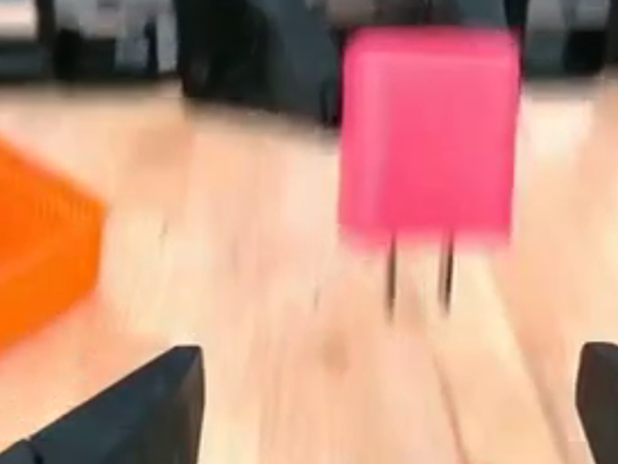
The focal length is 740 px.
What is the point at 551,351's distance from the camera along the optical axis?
1.276 ft

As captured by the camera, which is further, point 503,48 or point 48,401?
point 48,401

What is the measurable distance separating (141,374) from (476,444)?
28.2cm

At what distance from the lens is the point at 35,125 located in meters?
0.561

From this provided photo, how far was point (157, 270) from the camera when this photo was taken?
0.438 metres

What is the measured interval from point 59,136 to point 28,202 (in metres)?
0.120

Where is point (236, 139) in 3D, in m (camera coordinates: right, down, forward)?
(-0.054, -0.069, 0.548)

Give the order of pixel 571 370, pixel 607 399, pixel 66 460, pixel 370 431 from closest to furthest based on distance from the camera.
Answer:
pixel 66 460, pixel 607 399, pixel 370 431, pixel 571 370

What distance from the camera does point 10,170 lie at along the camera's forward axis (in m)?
0.444

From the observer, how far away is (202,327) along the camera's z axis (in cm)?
40.4

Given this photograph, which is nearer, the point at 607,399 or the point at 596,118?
the point at 607,399

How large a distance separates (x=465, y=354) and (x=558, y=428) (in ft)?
0.198

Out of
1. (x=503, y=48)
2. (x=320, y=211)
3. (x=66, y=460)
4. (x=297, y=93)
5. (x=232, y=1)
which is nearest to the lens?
(x=66, y=460)

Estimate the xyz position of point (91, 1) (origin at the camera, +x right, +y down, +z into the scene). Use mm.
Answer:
(-63, -66, 212)

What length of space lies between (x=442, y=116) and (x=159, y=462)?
8.1 cm

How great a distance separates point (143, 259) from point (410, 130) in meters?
0.335

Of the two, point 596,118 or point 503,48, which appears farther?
point 596,118

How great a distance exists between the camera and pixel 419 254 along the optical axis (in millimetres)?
449

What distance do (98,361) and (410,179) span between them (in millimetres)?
291

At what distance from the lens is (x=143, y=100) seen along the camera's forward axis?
59.1cm

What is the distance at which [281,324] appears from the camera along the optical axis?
0.406m

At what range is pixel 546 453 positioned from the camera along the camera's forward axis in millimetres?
341

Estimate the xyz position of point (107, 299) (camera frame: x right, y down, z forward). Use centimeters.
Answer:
(-11.5, 3.9, 41.9)
